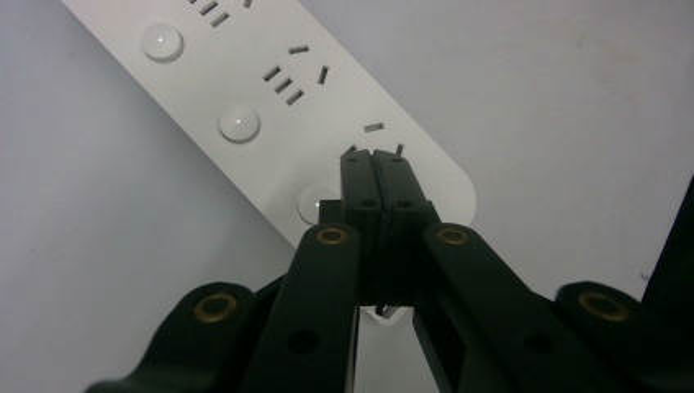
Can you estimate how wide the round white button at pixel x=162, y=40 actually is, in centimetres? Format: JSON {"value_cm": 1.5}
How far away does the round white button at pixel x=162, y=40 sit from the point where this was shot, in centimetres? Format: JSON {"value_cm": 13.1}
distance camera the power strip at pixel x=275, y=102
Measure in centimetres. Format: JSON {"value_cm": 13.5}
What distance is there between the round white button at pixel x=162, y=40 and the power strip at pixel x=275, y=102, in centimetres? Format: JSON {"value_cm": 4.7}
